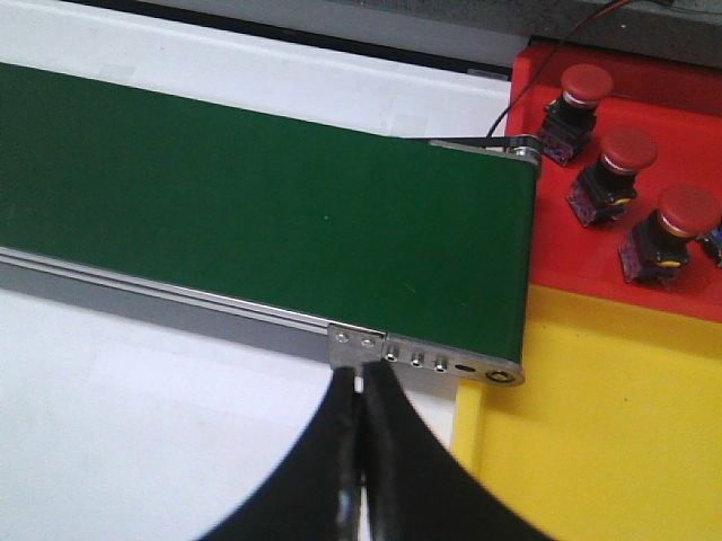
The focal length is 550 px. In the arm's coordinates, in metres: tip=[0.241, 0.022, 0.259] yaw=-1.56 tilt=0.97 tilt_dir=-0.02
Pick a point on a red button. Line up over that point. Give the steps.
Red button: at (584, 81)
Where the gripper would land: below the image
Gap right in the image ≈ 0.172 m
Gap up in the image ≈ 0.303 m
Image right, in the arm's axes = (cos(yaw), sin(yaw)) = (cos(-1.56), sin(-1.56)) = (0.011, -1.000)
Image up, in the arm's axes = (-sin(yaw), cos(yaw)) = (1.000, 0.011)
Move = gap right × image right + gap up × image up = 0.172 × (0.011, -1.000) + 0.303 × (1.000, 0.011) = (0.305, -0.169) m
Target = tip + move = (0.241, 0.022) + (0.305, -0.169) = (0.546, -0.147) m
Distance to move = √(0.305² + (-0.169)²) = 0.349 m
Lined up to begin with (within 0.02 m)? 0.349 ≥ 0.02, so no
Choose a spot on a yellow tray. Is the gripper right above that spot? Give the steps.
Yellow tray: at (602, 450)
Where the gripper would land: below the image
Gap right in the image ≈ 0.154 m
Gap up in the image ≈ 0.058 m
Image right, in the arm's axes = (cos(yaw), sin(yaw)) = (cos(-1.56), sin(-1.56)) = (0.011, -1.000)
Image up, in the arm's axes = (-sin(yaw), cos(yaw)) = (1.000, 0.011)
Move = gap right × image right + gap up × image up = 0.154 × (0.011, -1.000) + 0.058 × (1.000, 0.011) = (0.060, -0.153) m
Target = tip + move = (0.241, 0.022) + (0.060, -0.153) = (0.301, -0.131) m
Distance to move = √(0.060² + (-0.153)²) = 0.164 m
Lined up (within 0.02 m)? 0.164 ≥ 0.02, so no
